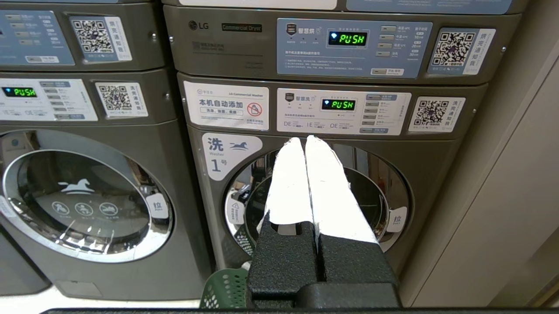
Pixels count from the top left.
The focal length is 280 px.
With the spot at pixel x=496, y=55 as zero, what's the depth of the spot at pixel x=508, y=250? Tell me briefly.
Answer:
Roughly 30.5 cm.
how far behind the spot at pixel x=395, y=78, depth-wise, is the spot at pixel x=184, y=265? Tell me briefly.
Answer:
47.8 cm, approximately.
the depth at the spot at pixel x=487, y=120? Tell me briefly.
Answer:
Around 67.4 cm.
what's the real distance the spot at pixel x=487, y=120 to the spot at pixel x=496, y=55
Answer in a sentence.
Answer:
My estimate is 18.1 cm.
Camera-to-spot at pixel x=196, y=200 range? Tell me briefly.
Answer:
Looks like 89.7 cm.
